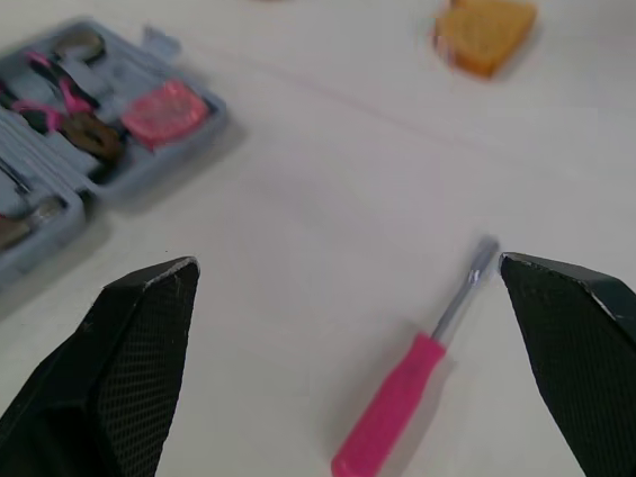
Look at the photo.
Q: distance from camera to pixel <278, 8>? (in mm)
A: Its depth is about 447 millimeters.
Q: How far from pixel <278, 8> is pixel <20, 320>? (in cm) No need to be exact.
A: Around 37 centimeters.
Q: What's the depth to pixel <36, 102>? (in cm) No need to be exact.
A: Pixel <36, 102> sits about 34 centimeters away.
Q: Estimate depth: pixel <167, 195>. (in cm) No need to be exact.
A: Close to 30 centimeters.
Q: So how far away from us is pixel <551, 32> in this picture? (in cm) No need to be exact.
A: It's about 43 centimeters away.
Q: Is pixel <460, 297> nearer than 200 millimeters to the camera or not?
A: No.
